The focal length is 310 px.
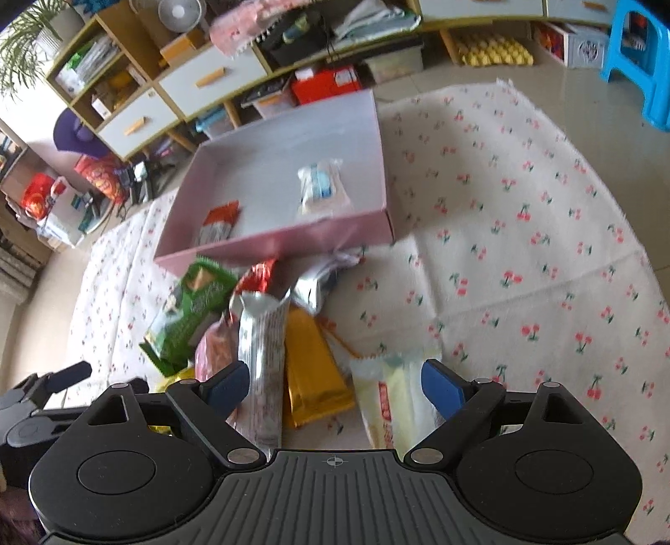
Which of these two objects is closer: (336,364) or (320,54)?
(336,364)

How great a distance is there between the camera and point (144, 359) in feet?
0.999

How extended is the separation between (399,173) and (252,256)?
167 millimetres

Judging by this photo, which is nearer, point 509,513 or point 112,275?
point 509,513

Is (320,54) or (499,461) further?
(320,54)

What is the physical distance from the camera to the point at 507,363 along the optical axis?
7.43 inches

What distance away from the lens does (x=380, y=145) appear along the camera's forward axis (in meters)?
0.261

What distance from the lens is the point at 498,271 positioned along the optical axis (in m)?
0.218

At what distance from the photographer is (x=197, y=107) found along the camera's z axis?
3.075 ft

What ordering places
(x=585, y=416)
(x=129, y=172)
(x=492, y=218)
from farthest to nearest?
(x=129, y=172) > (x=492, y=218) > (x=585, y=416)

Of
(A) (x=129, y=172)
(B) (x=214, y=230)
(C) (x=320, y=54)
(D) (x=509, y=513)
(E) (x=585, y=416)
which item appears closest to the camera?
(D) (x=509, y=513)

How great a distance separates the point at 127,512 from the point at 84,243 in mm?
1997

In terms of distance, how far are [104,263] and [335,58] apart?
2.971ft

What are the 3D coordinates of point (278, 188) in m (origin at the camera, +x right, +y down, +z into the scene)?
(-0.067, -0.117, 0.345)

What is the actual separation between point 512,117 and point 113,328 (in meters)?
0.575

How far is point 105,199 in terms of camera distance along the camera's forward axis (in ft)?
4.420

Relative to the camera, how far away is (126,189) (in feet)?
3.870

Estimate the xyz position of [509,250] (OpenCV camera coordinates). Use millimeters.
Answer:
(139, -31, 222)

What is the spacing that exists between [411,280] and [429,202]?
8.1cm

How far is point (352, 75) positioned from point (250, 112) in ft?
1.463

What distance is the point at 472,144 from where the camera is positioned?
0.923 feet

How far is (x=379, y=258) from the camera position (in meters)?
0.262

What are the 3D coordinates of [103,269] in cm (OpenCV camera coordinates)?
(-41.0, -3.4, 44.0)
